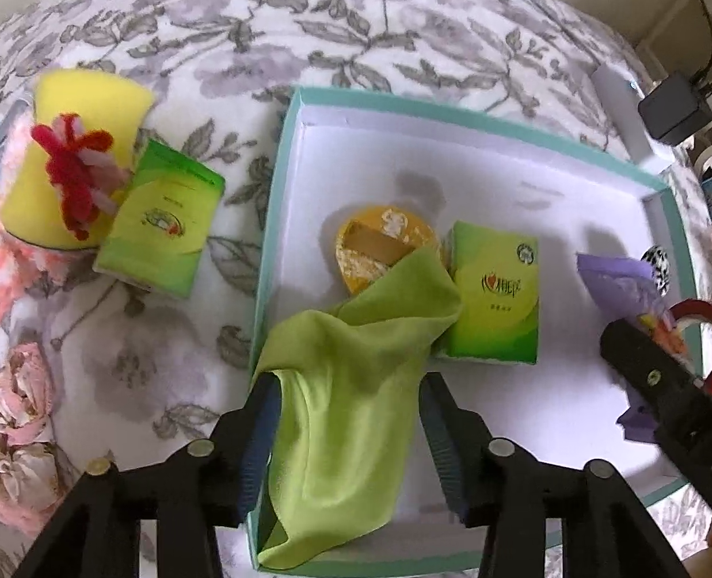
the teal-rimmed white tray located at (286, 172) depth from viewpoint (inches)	6.5
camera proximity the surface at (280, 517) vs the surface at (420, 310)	surface at (280, 517)
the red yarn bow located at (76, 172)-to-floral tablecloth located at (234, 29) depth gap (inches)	4.2
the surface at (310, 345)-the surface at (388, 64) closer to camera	surface at (310, 345)
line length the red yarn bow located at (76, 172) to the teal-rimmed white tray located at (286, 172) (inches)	4.0
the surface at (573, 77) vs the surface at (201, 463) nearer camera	surface at (201, 463)
